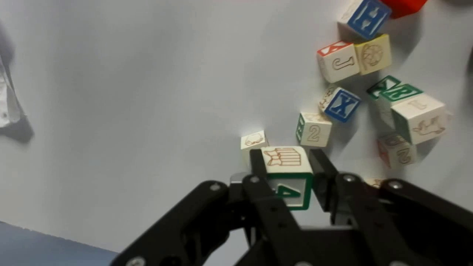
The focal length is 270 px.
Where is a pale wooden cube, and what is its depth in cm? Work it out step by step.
Location: (314, 124)
Edges: (297, 127), (330, 131)
Size in the image = √((330 - 297)² + (131 - 127)²) = 33 px
Actual size ≈ 3.7 cm
Distance from the camera = focal length × actual size / size in the image = 270 × 3.7 / 33 = 30.3 cm
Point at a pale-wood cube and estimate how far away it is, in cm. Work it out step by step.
Location: (419, 113)
Edges: (413, 98), (428, 140)
Size in the image = √((428 - 413)² + (140 - 98)²) = 45 px
Actual size ≈ 3.9 cm
Distance from the camera = focal length × actual size / size in the image = 270 × 3.9 / 45 = 23.4 cm
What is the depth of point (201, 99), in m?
0.319
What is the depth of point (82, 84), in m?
0.316
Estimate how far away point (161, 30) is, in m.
0.286
